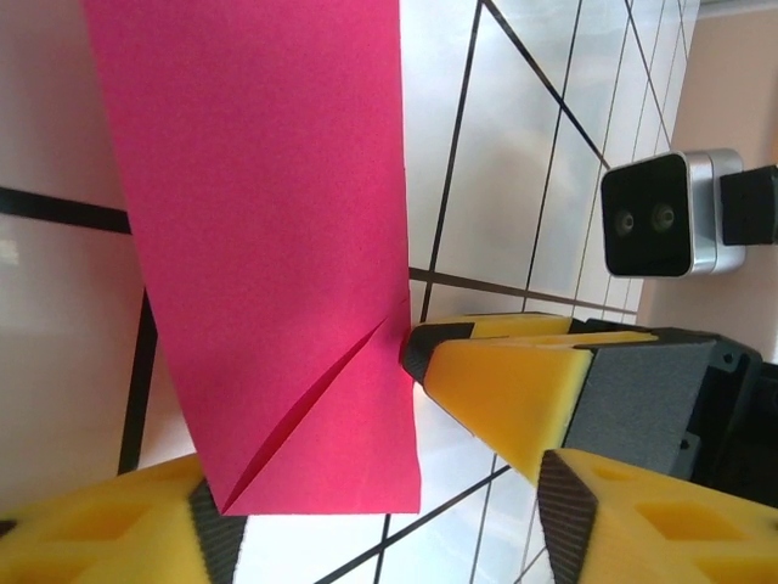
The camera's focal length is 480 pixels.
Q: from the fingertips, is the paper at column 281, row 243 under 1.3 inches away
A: no
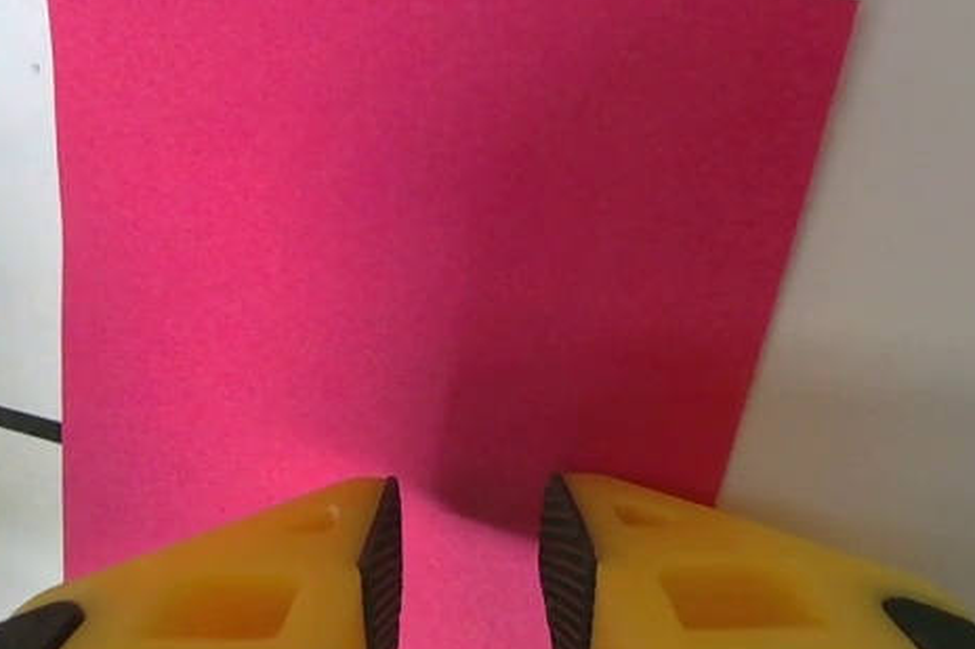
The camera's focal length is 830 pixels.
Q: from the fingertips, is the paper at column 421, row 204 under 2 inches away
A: yes
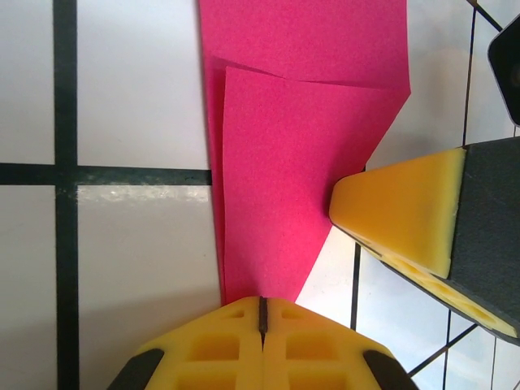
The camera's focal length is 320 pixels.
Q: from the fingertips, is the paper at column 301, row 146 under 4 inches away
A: yes
